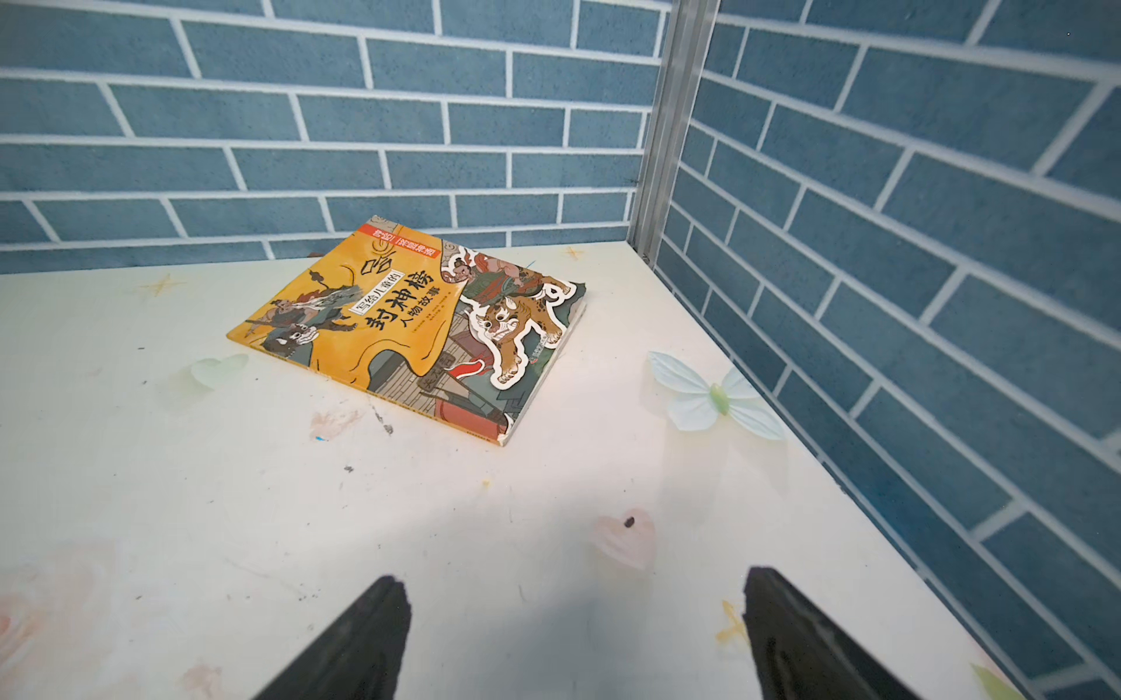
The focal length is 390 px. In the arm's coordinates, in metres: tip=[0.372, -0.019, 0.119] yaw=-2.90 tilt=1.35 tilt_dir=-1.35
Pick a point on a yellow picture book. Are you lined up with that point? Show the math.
Yellow picture book: at (438, 326)
Spot straight below the gripper: below the image
Offset right in the image ~ -0.098 m
Offset up in the image ~ 0.223 m
Image right, in the arm's axes = (cos(yaw), sin(yaw)) = (cos(-2.90), sin(-2.90)) = (-0.971, -0.239)
Image up, in the arm's axes = (-sin(yaw), cos(yaw)) = (0.239, -0.971)
Move = offset right * image right + offset up * image up = -0.098 * (-0.971, -0.239) + 0.223 * (0.239, -0.971) = (0.148, -0.193) m
New position = tip + move = (0.372, -0.019) + (0.148, -0.193) = (0.520, -0.212) m
Length of the move = sqrt(0.148**2 + (-0.193)**2) = 0.243 m
Lined up (within 0.02 m)? 0.243 >= 0.02, so no
